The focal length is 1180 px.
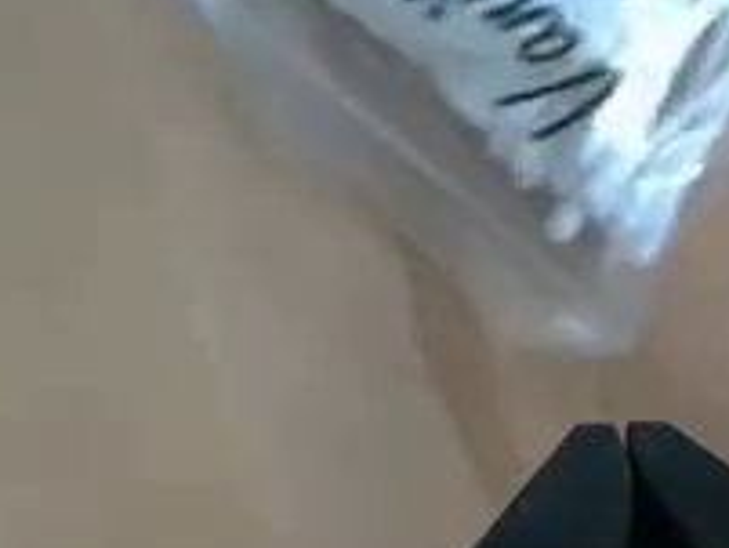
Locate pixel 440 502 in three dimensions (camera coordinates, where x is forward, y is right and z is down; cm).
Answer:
(18.9, 1.3, 3.6)

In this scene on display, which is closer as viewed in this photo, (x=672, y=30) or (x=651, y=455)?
(x=651, y=455)

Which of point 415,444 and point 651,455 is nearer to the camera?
point 651,455

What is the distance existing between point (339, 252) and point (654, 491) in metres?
0.114

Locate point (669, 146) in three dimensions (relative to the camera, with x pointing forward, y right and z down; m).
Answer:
(0.182, 0.048, -0.020)

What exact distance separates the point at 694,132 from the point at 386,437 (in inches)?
2.72

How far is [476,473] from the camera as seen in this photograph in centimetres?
18.9

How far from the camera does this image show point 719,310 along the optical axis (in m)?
0.190

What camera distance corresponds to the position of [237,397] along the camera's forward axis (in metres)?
0.194

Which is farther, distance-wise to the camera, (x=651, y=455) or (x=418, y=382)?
(x=418, y=382)

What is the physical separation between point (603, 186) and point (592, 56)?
0.066 ft

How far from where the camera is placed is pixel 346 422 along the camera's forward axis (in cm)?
19.2

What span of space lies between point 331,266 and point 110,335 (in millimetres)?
37

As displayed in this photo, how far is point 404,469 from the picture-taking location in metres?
0.190

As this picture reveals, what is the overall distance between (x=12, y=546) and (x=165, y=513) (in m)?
0.024

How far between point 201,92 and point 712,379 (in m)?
0.097

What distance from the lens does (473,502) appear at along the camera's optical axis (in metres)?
0.189

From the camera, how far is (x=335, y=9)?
18.9cm

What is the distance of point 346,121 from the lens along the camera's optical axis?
19.9 centimetres

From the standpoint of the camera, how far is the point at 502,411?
7.49 inches

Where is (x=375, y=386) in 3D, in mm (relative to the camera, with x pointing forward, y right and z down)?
(192, 2, 18)
